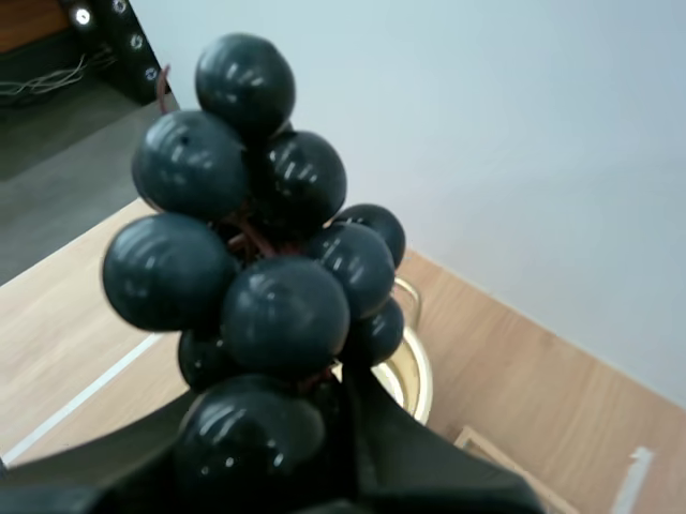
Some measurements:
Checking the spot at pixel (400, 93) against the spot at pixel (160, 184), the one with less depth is the spot at pixel (160, 184).
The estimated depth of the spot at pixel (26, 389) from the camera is 0.440 metres.
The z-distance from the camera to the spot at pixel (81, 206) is 1.763 metres.
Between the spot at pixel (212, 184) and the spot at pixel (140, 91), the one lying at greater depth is the spot at pixel (140, 91).
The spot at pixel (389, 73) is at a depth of 0.364 metres.
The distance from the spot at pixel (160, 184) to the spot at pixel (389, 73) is 0.328 metres.
